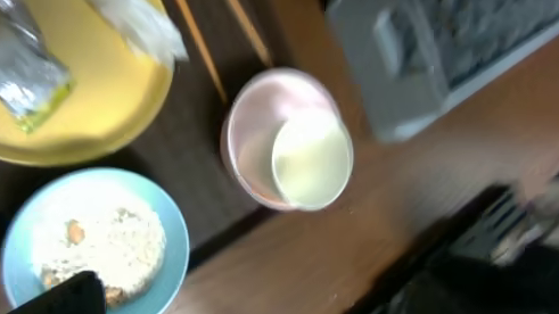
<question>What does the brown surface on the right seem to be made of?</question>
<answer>The brown surface seems to be made of wood.</answer>
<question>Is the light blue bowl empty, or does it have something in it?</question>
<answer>It has something in it</answer>
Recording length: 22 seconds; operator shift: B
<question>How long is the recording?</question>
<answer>The recording is 22 seconds long.</answer>
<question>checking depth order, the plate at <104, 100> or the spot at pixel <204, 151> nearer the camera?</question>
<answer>plate at <104, 100></answer>
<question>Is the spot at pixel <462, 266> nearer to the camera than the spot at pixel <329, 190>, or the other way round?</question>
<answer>spot at pixel <329, 190></answer>
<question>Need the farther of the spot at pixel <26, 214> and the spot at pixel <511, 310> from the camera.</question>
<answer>spot at pixel <511, 310></answer>
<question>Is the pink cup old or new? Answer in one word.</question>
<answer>Unknown</answer>
